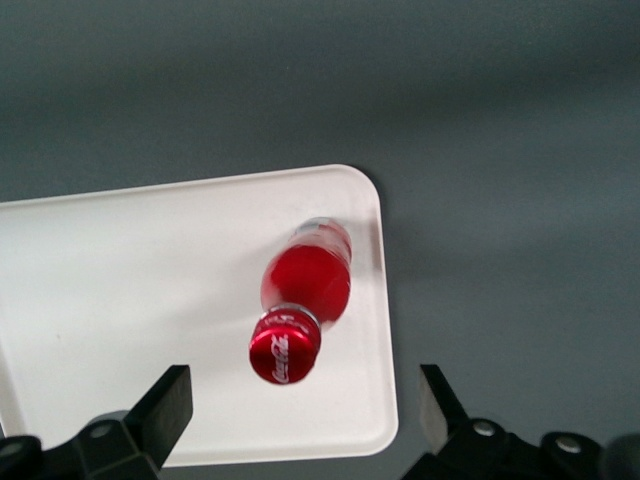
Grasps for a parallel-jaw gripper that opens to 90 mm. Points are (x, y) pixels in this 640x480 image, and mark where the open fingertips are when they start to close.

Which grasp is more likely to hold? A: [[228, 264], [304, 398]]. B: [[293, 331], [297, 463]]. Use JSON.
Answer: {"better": "A", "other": "finger_hits_object"}

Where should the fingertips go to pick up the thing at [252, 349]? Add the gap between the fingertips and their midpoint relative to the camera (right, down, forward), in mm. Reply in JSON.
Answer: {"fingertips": [[239, 308], [343, 337]], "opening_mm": 50, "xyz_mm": [-15, 38, 178]}

